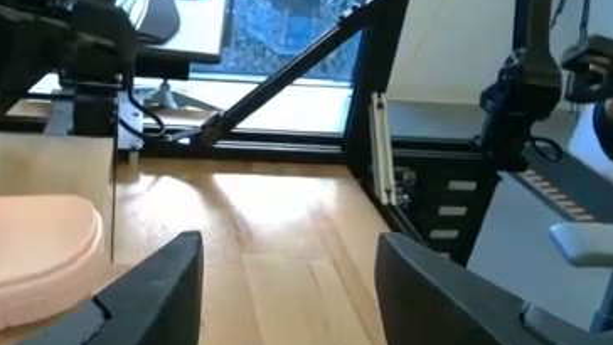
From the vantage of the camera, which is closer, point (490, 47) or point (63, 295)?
point (63, 295)

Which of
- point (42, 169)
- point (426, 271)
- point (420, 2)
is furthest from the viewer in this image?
point (420, 2)

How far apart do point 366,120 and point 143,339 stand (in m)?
0.822

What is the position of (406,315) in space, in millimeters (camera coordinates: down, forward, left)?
(24, 93, -16)

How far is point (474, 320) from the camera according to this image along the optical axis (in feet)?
0.241

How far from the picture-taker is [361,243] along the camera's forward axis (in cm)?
69.4

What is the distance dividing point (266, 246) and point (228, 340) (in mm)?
173

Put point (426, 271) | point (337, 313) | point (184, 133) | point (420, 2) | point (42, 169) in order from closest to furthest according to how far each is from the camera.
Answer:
point (426, 271) → point (42, 169) → point (337, 313) → point (184, 133) → point (420, 2)

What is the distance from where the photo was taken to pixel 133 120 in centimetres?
81.1

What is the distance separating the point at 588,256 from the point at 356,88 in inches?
26.17

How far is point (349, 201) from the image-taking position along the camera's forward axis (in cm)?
79.5

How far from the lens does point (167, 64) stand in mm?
1048

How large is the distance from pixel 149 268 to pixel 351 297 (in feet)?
1.701

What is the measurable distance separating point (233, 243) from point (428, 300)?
0.564m

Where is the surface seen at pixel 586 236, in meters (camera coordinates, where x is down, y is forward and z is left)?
(0.138, 1.252, -0.600)

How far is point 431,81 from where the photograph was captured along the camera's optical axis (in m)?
3.628

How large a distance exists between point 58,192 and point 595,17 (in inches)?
147.03

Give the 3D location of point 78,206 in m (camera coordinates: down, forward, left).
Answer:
(0.018, 0.276, 0.121)

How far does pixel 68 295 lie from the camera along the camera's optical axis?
0.763 ft

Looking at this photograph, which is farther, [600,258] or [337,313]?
[600,258]

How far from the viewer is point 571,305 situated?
2064 mm

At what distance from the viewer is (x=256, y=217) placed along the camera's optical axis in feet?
2.300
